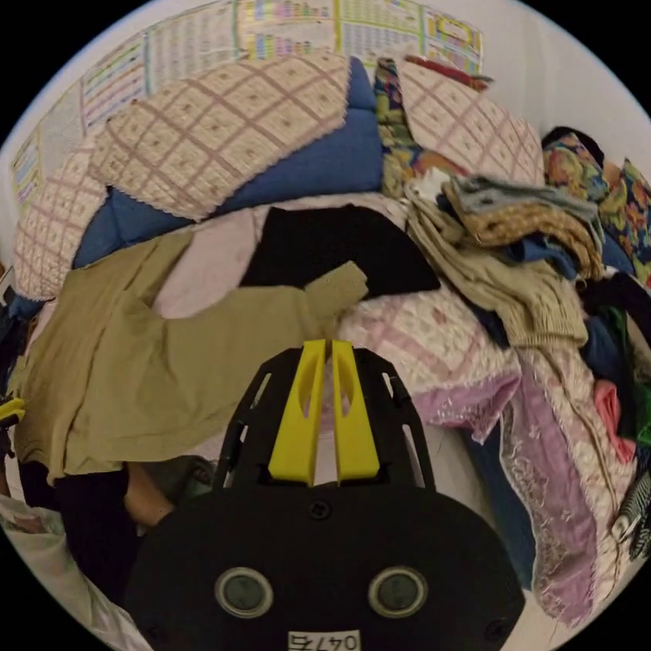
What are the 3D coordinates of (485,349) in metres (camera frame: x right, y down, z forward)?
(0.318, 0.041, 0.356)

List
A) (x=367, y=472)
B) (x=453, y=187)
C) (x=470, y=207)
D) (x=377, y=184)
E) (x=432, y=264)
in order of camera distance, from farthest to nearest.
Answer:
(x=377, y=184), (x=432, y=264), (x=453, y=187), (x=470, y=207), (x=367, y=472)

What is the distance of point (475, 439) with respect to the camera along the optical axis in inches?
14.81

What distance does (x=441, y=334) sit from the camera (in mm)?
357

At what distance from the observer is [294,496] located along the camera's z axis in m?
0.045

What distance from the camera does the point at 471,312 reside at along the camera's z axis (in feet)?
1.257

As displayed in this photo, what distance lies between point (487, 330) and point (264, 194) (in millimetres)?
772

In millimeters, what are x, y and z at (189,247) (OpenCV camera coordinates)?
(-420, -249, 577)

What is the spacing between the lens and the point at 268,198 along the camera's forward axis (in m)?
0.685

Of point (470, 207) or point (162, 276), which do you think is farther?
point (162, 276)

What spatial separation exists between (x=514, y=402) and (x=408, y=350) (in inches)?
11.49

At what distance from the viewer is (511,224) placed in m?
0.235

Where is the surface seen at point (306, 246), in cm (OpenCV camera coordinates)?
(-4.4, -17.8, 47.0)

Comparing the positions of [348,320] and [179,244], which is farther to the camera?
[179,244]

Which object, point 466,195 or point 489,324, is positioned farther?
point 489,324

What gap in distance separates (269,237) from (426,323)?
411 millimetres

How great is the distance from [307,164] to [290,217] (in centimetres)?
25.1

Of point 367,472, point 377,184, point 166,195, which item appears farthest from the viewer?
point 377,184

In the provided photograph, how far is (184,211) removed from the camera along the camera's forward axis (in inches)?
24.58

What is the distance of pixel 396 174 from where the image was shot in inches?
27.37

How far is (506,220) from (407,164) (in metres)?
0.613

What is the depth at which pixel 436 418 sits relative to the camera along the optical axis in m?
0.433

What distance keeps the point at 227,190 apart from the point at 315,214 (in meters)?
0.335
